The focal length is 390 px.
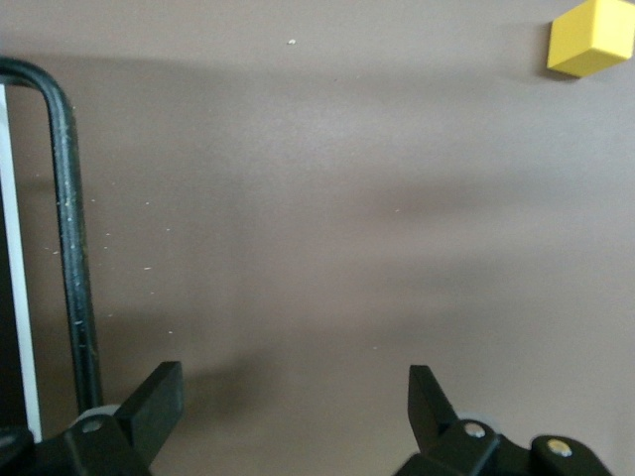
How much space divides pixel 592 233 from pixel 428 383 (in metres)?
0.397

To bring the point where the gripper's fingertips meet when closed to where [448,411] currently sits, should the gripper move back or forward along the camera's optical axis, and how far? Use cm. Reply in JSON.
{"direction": "back", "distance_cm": 4.8}

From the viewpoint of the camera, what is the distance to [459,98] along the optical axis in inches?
14.40

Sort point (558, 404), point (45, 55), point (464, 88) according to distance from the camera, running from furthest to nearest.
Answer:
point (558, 404) → point (464, 88) → point (45, 55)

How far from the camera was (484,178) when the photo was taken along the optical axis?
378 mm

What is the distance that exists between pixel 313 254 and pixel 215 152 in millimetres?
116

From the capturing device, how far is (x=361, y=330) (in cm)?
34.9

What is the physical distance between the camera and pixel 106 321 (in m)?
0.290

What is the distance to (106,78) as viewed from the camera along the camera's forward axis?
11.13 inches

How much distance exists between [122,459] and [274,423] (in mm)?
267

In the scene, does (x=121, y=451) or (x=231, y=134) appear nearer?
(x=121, y=451)

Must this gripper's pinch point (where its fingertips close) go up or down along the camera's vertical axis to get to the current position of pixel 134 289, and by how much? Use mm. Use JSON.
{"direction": "up", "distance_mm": 26}

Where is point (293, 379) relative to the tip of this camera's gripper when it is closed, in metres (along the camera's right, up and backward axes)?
(-0.014, -0.057, -0.170)

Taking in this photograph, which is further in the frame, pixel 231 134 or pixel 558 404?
pixel 558 404

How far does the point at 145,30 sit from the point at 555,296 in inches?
18.13

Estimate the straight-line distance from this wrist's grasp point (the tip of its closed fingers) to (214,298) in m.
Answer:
0.167

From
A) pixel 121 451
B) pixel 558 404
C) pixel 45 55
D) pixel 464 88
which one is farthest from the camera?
pixel 558 404

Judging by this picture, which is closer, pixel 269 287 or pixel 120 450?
pixel 120 450

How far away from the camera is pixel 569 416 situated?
426mm

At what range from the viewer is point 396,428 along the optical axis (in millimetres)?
364

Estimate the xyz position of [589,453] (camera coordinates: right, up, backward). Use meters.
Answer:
(0.067, -0.053, -0.096)

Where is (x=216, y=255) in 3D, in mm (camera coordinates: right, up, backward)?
(-84, -11, -311)

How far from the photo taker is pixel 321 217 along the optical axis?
1.093ft

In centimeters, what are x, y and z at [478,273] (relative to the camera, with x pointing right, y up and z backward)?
(15.8, -3.1, -38.2)

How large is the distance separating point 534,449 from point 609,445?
0.484m

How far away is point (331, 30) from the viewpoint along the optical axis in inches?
12.88

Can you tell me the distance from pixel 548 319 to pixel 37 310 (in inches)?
18.57
